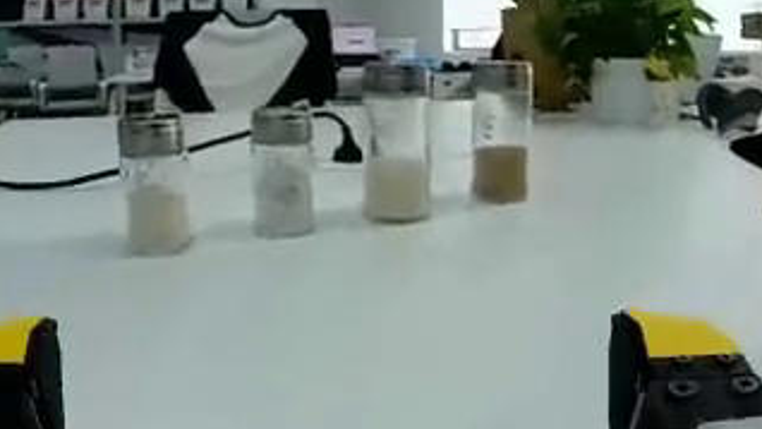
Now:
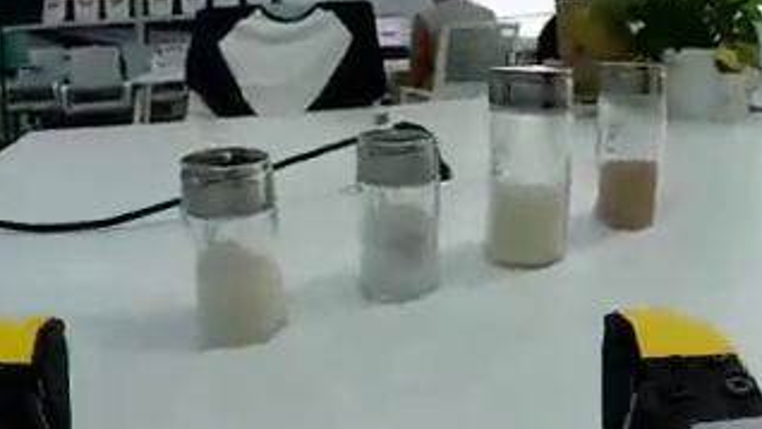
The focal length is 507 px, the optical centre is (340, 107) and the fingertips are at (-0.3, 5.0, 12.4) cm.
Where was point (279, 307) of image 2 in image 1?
[187, 232]
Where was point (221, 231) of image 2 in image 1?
[149, 176]
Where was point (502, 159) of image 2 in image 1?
[378, 136]
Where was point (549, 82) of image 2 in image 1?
[409, 73]
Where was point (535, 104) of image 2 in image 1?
[397, 90]
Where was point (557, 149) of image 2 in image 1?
[419, 128]
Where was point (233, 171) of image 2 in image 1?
[155, 123]
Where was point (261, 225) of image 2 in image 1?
[177, 167]
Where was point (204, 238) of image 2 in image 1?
[135, 180]
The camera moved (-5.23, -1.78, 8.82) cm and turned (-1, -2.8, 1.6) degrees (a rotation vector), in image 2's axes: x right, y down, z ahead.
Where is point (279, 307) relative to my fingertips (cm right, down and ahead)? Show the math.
Same point in image 1: (187, 232)
Lens distortion: small
With the camera's turn undone = (187, 232) rotated by (1, 2.8, -1.6) degrees = (218, 225)
Parallax in y = 225 - 307 = -82 px
Pixels from centre = 225 - 107 = 118 px
Depth = (focal length * move down - pixels from centre * move ahead) / parallax = (507 * (-1.78) - 118 * 8.82) / (-82) = (-902.46 - 1040.76) / (-82) = -1943.22 / (-82) = 23.7 cm
Right of the camera ~ -3.0 cm
Down from the camera ~ 10.0 cm
From the fingertips = (right, down, depth) - fingertips = (-3.0, 10.0, 23.7) - (-0.3, 5.0, 12.4) = (-2.7, 5.0, 11.3) cm
Is that point where the fingertips would close? no
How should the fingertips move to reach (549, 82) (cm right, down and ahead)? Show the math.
Same point in image 1: (409, 73)
Lens distortion: too large to triangulate
Estimated depth ~ 27.8 cm
Right of the camera ~ 12.2 cm
Down from the camera ~ -1.5 cm
From the fingertips = (right, down, depth) - fingertips = (12.2, -1.5, 27.8) - (-0.3, 5.0, 12.4) = (12.5, -6.5, 15.4) cm
Is that point where the fingertips would close? no
